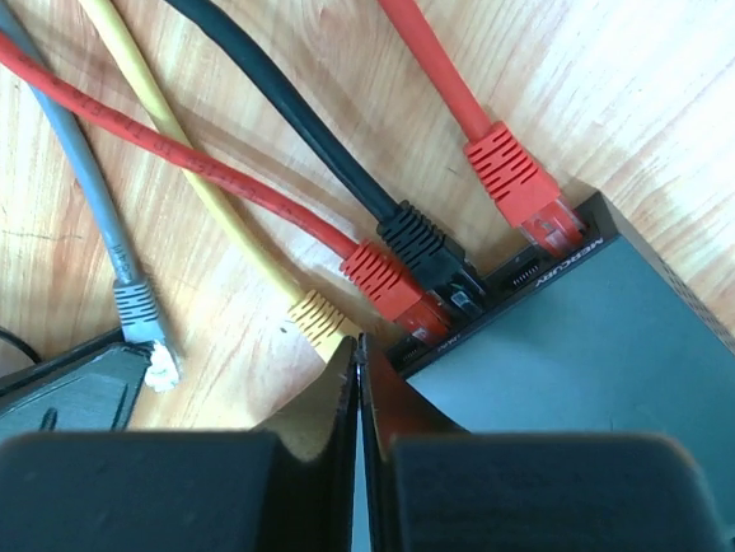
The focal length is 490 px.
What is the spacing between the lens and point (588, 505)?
30 mm

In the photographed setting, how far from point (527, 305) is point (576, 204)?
33mm

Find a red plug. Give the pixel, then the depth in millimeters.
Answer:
(515,185), 112 millimeters

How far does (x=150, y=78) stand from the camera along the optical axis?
0.124m

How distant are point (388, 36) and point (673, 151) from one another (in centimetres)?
7.3

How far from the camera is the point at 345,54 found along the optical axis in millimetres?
117

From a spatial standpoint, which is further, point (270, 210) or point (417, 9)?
point (270, 210)

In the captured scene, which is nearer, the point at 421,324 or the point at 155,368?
the point at 421,324

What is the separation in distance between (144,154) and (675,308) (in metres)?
0.143

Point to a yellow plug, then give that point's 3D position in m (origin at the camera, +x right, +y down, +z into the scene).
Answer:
(319, 321), at (-0.014, 0.013, 0.147)

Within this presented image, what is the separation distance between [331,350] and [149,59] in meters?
0.093

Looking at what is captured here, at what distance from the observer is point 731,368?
0.382 feet

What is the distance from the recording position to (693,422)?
4.94 inches

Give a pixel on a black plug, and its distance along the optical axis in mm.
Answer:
(422,249), 125 mm

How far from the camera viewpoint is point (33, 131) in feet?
0.463

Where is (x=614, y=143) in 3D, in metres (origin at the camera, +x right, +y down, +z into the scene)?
(0.059, -0.032, 0.118)

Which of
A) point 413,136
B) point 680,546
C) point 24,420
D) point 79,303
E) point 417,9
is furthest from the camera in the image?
point 79,303

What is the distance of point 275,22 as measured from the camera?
0.115 meters

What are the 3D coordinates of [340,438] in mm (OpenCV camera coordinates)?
(-4, 26, 78)

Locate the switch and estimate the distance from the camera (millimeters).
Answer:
[598,363], 120 millimeters

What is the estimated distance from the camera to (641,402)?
0.124 m
